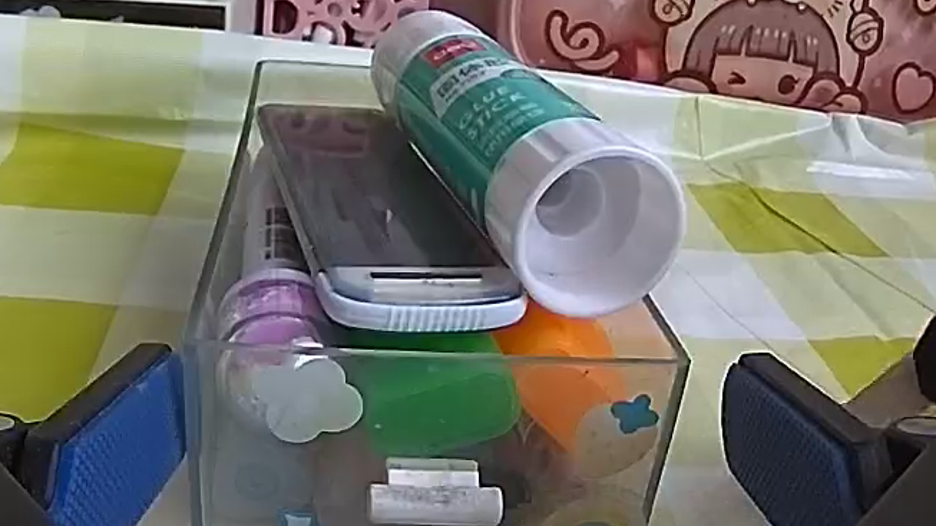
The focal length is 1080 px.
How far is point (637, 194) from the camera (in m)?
0.168
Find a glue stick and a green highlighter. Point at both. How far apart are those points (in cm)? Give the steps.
Glue stick: at (589, 220), depth: about 17.1 cm
Green highlighter: at (437, 394), depth: about 15.4 cm
Offset in the image plane: about 3.4 cm
Depth offset = 17.1 - 15.4 = 1.7 cm
Straight-line distance = sqrt(offset in the image plane^2 + depth offset^2) = sqrt(3.4^2 + 1.7^2) = 3.8 cm
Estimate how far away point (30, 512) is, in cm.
8.1
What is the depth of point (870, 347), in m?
0.259
